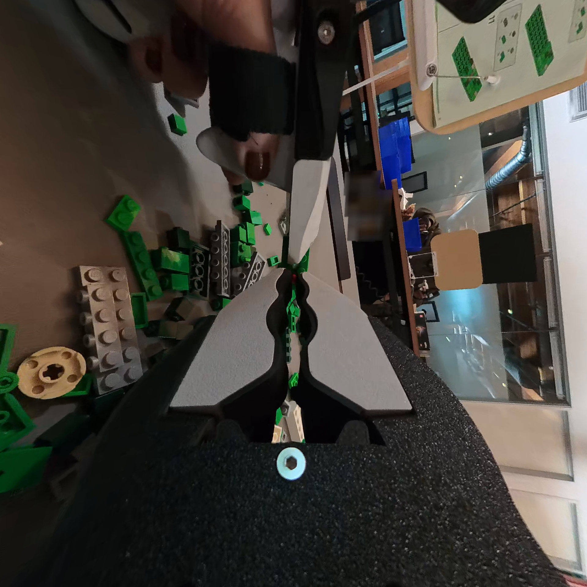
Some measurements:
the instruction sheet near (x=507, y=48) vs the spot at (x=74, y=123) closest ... the spot at (x=74, y=123)
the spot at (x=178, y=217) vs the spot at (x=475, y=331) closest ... the spot at (x=178, y=217)
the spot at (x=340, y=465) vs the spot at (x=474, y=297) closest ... the spot at (x=340, y=465)
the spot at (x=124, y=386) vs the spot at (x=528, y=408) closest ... the spot at (x=124, y=386)
